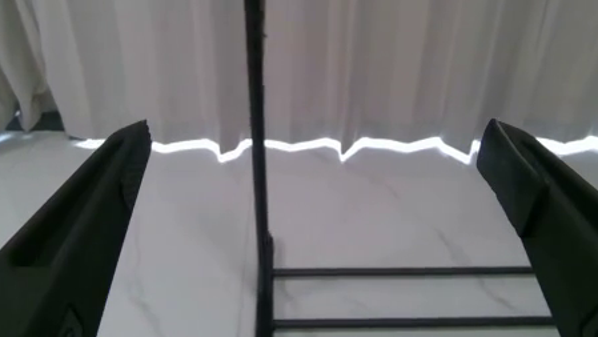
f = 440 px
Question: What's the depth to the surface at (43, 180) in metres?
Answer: 1.30 m.

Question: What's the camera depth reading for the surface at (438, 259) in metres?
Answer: 1.11 m.

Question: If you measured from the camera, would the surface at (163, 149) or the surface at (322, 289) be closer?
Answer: The surface at (322, 289).

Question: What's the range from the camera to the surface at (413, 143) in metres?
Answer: 1.57 m.

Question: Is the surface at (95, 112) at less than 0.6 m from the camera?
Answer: No.

